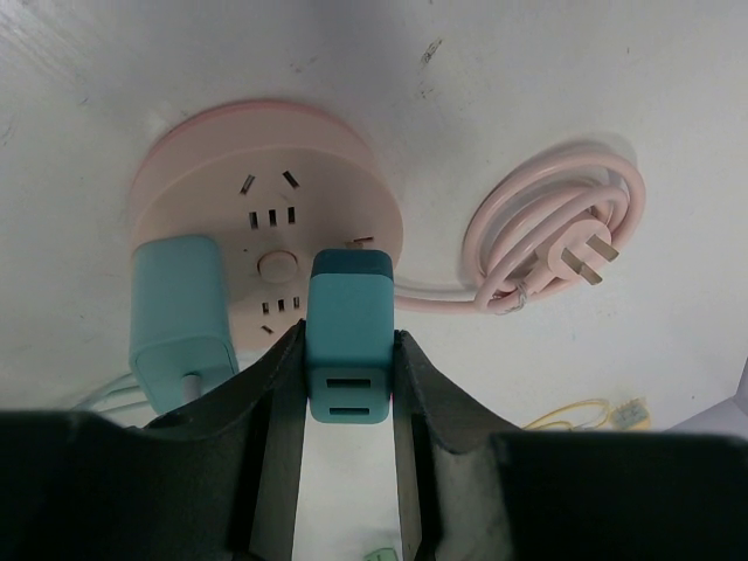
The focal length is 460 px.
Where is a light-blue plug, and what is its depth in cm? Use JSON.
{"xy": [180, 336], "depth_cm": 12.2}
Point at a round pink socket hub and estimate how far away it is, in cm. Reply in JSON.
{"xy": [269, 178], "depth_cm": 14.2}
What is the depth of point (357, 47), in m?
0.150
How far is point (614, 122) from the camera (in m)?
0.210
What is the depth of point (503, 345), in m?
0.337
